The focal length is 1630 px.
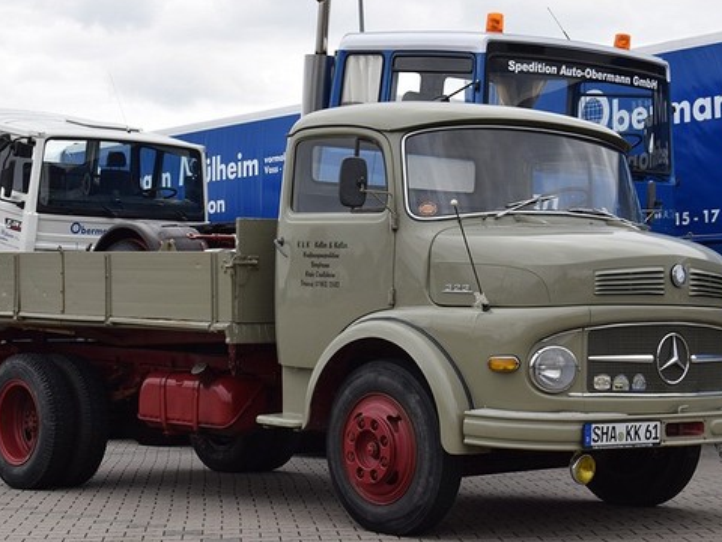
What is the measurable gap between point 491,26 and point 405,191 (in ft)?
16.9

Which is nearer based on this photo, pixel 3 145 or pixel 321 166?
pixel 321 166

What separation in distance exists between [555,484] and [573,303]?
3.44 m

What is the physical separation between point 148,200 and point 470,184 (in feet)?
23.7

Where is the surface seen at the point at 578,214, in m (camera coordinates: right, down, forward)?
(1.26, -0.33, 9.43)

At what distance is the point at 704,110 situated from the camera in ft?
47.6

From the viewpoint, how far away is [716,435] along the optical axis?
8.82 m

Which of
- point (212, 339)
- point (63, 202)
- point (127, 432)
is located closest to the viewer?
point (212, 339)

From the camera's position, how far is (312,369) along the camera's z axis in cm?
966

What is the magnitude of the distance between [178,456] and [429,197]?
574 cm

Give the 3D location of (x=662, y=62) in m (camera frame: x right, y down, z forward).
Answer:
(2.71, -1.87, 14.66)

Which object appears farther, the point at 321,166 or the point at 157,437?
the point at 157,437

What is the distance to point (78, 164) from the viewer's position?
15641 millimetres

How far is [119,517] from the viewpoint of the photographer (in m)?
9.98

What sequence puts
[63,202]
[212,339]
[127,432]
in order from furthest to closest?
[63,202], [127,432], [212,339]

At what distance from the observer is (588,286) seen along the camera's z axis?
8.52 m

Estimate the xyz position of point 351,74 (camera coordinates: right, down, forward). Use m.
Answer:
(-0.08, -1.71, 14.16)

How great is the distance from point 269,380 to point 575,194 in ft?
7.51

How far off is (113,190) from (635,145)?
503 centimetres

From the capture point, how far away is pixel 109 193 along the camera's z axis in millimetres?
15741

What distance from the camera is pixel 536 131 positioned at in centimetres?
961

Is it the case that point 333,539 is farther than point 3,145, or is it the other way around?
point 3,145

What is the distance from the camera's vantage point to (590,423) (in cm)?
832
